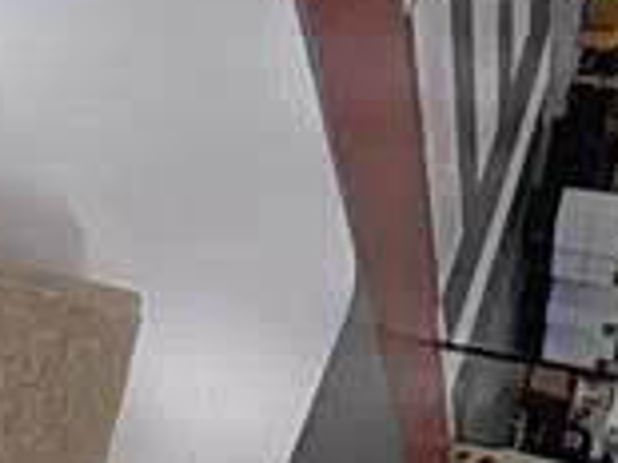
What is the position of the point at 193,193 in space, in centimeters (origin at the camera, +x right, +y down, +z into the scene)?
(-6.3, -2.0, 46.8)

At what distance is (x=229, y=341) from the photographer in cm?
54.8

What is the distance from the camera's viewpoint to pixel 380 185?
3.758 m

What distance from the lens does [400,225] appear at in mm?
4201

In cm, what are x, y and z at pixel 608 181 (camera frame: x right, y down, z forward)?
(280.3, -44.6, 864.2)

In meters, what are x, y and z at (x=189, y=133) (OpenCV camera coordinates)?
(-0.063, -0.050, 0.453)

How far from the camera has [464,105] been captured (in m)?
4.874

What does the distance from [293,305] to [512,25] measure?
17.492 ft

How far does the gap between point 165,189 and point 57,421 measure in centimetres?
15.1

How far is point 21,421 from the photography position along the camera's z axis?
298 millimetres

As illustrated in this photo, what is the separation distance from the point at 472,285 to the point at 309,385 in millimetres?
5399

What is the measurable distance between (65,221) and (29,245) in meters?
0.025

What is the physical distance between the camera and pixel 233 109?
1.634 feet

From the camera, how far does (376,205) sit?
12.369 feet

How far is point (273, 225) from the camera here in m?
0.584

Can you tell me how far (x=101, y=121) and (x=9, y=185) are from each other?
64 mm

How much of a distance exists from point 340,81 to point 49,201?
9.181 ft

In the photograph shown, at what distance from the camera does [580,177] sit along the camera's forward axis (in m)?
8.409
